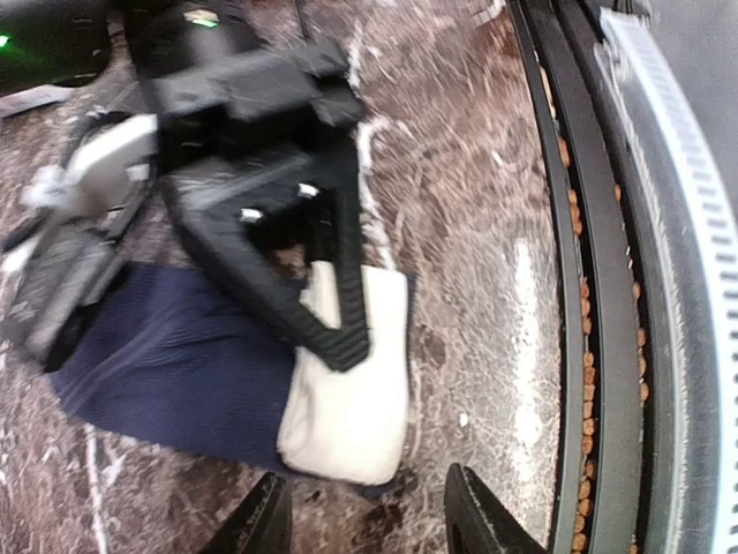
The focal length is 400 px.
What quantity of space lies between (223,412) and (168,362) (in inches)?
1.41

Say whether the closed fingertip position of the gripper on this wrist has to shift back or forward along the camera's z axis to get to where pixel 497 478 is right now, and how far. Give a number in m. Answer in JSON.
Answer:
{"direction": "forward", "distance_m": 0.046}

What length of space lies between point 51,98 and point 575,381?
482mm

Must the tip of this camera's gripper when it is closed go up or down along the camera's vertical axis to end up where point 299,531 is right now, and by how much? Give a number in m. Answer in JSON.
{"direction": "down", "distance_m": 0.050}

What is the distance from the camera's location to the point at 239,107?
0.315ft

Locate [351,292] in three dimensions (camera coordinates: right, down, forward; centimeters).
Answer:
(-0.3, 0.5, 13.8)

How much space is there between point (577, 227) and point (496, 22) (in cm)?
18.5

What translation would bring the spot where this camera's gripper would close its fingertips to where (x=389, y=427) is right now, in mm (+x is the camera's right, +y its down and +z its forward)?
(8, 0, 43)

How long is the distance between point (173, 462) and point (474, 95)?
257 mm

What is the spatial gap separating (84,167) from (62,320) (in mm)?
47

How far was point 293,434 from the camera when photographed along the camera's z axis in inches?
5.58

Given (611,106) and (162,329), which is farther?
(611,106)

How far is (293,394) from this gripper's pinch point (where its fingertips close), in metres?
0.064

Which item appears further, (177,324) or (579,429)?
(177,324)

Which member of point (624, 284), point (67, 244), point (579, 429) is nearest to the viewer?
point (67, 244)

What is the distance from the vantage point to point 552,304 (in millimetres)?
163

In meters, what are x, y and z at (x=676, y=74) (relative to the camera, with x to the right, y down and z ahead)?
(0.245, -0.157, 0.208)

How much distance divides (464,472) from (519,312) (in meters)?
0.097

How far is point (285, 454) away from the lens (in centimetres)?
14.2

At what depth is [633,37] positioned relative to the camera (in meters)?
0.228

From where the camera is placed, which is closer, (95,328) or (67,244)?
(67,244)

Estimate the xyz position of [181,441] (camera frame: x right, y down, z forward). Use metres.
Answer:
(-0.079, 0.072, 0.153)

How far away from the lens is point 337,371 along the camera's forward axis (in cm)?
13.5

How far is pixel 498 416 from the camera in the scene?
148mm

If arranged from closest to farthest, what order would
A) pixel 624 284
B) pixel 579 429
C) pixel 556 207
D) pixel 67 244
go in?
pixel 67 244 < pixel 579 429 < pixel 624 284 < pixel 556 207

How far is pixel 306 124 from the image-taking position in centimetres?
11.7

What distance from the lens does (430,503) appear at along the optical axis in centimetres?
13.8
